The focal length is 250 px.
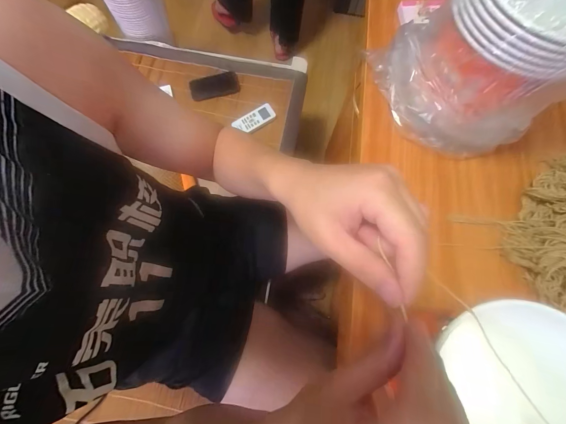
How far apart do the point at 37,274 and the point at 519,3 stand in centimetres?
46.5

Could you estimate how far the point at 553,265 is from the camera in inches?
12.07

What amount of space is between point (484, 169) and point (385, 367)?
36.3 centimetres

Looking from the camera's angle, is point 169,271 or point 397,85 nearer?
point 397,85

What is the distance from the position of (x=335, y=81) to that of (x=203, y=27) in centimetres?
91.1

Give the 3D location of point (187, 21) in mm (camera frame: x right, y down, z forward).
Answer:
(-611, -1219, 1617)

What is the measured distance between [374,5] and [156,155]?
51.8 cm

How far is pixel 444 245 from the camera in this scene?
0.349m

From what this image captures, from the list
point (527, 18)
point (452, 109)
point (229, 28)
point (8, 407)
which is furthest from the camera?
point (229, 28)

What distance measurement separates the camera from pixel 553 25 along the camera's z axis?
219 millimetres

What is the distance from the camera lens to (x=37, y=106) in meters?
0.192

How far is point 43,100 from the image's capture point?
193 millimetres

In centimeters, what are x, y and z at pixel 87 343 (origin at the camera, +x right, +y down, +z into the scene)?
(-19.9, 13.4, 25.8)

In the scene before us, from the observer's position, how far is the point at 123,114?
0.812 ft

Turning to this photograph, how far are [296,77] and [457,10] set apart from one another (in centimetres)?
58.1

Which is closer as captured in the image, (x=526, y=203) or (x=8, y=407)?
(x=8, y=407)

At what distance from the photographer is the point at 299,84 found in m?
0.791

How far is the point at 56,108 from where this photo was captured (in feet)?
0.660

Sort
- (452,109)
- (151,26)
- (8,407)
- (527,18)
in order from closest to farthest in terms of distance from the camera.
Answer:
1. (8,407)
2. (527,18)
3. (452,109)
4. (151,26)

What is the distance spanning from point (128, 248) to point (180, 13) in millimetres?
1864

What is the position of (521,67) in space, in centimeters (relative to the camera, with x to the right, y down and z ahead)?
(23.9, -14.6, 25.4)

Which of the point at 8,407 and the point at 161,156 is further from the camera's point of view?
the point at 161,156

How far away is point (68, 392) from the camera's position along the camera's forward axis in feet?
0.786
